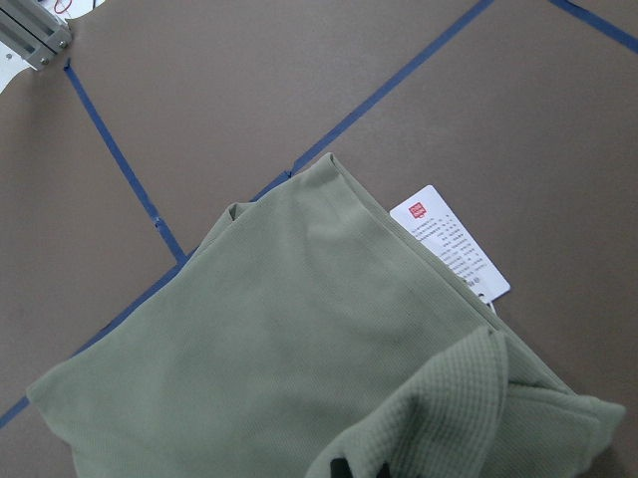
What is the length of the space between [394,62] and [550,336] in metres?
0.267

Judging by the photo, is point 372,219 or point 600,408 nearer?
point 600,408

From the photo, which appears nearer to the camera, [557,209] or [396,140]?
[557,209]

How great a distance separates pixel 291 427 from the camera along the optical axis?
339 mm

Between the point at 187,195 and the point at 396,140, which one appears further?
the point at 187,195

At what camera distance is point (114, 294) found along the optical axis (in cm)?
43.6

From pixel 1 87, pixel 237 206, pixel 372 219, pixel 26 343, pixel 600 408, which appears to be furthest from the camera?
pixel 1 87

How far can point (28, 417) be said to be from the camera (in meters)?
0.425

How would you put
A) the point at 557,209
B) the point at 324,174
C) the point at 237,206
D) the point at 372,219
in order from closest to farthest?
the point at 557,209 → the point at 372,219 → the point at 324,174 → the point at 237,206

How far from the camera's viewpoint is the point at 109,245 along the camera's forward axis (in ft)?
1.502

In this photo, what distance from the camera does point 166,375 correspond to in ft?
1.271

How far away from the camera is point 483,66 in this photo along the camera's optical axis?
38.8 cm

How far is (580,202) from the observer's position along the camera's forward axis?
326 millimetres

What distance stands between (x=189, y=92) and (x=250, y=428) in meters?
0.345

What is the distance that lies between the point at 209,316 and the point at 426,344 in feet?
0.585

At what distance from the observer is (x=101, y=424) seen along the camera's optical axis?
1.289ft

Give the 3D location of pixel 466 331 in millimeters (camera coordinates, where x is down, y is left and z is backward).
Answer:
(64, -99, -313)

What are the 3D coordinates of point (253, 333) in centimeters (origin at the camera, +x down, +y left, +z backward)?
(7.7, 5.3, -37.1)

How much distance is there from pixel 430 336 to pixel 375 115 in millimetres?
199

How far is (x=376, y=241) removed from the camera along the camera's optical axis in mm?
363

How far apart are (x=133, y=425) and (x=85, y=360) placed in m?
0.079

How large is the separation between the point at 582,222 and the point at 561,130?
75 millimetres

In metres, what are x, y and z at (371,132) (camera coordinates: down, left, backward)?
(-0.091, -0.045, -0.402)
